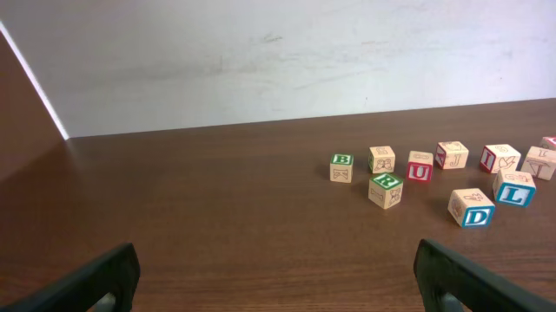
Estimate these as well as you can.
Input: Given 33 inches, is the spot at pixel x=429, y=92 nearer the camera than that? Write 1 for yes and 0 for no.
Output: 1
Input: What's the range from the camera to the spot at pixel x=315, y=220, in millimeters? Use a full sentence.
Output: From where the picture was taken, the spot at pixel x=315, y=220 is about 347 millimeters away.
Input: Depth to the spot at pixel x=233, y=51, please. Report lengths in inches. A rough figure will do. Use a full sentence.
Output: Relative to the camera, the spot at pixel x=233, y=51 sits at a depth of 22 inches.
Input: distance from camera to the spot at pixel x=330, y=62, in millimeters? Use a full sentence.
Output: The camera is separated from the spot at pixel x=330, y=62 by 560 millimeters.
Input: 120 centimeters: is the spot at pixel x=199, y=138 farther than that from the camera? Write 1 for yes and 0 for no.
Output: 0
